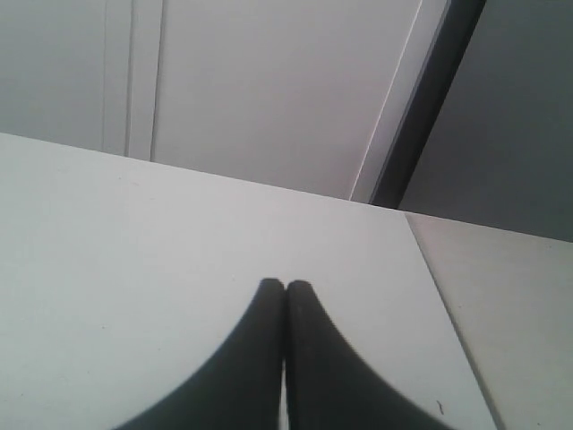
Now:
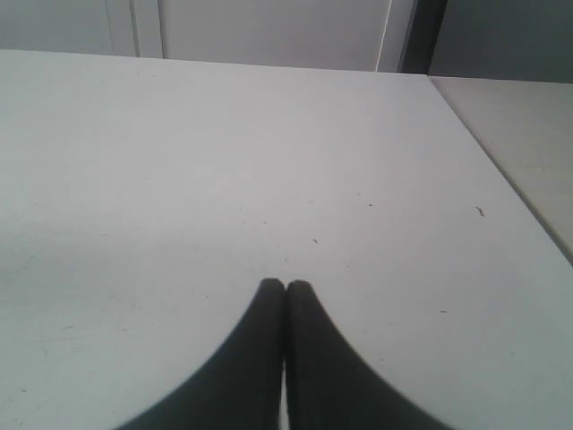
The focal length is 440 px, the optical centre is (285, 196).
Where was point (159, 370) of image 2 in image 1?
out of view
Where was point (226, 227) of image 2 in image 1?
hidden
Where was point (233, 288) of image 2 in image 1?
out of view
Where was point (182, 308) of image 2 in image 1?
out of view
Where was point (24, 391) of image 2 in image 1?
out of view
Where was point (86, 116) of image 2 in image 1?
[58, 234]
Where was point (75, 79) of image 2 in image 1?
[55, 181]
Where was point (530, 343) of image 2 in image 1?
out of view
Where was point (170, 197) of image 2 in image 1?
[126, 357]
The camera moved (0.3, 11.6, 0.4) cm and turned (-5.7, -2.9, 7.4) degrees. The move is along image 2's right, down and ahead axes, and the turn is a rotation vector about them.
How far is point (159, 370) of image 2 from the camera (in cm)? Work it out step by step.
Match in image 1: out of view, so can't triangulate
Estimated depth ≈ 26.9 cm
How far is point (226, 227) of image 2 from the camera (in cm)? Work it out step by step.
Match in image 1: hidden, so can't triangulate
Estimated depth ≈ 37.8 cm
